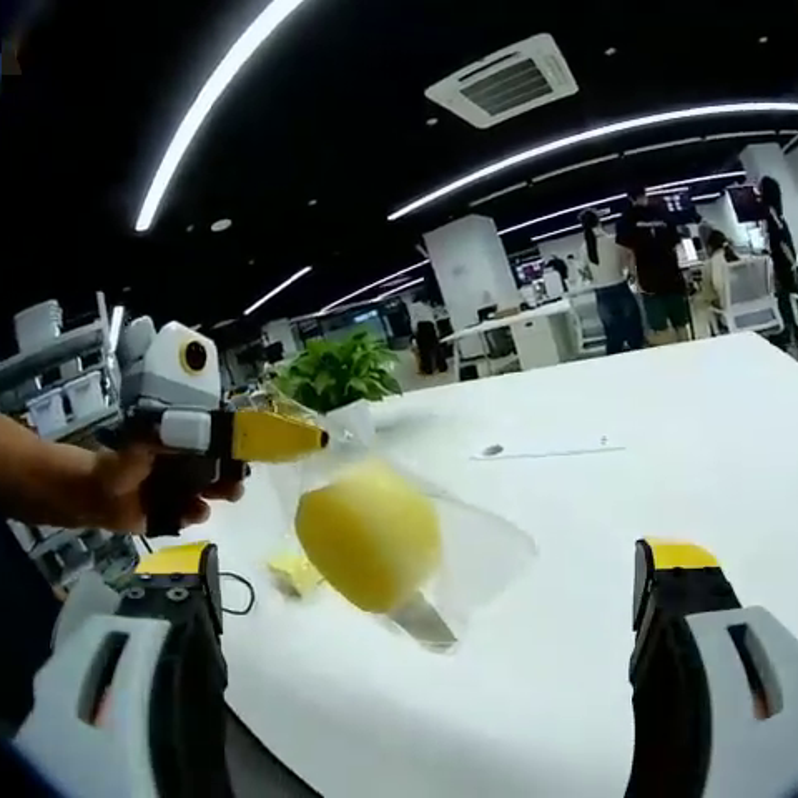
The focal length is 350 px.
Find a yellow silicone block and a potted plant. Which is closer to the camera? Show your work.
Yellow silicone block: at (368, 536), depth ≈ 14.5 cm
Potted plant: at (328, 369), depth ≈ 86.1 cm
Depths: 14.5 < 86.1
Closer: yellow silicone block
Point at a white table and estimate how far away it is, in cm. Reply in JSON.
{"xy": [724, 449], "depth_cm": 35.4}
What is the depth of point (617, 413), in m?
0.605
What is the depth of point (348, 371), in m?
0.879
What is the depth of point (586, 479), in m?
0.447
